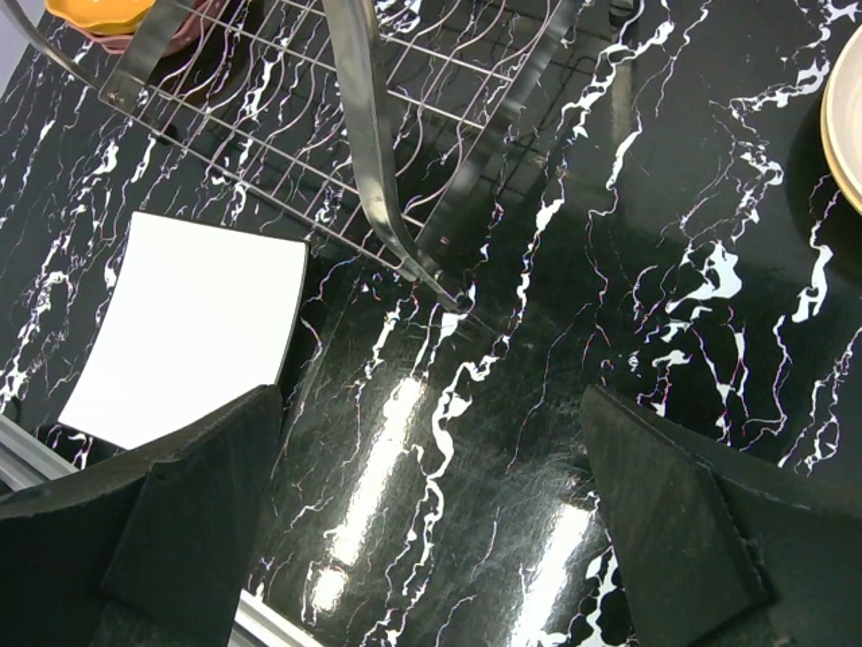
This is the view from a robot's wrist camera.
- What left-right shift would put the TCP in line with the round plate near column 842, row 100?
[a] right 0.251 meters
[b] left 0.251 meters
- a
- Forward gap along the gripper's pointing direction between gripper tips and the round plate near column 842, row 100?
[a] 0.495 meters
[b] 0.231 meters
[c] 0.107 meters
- b
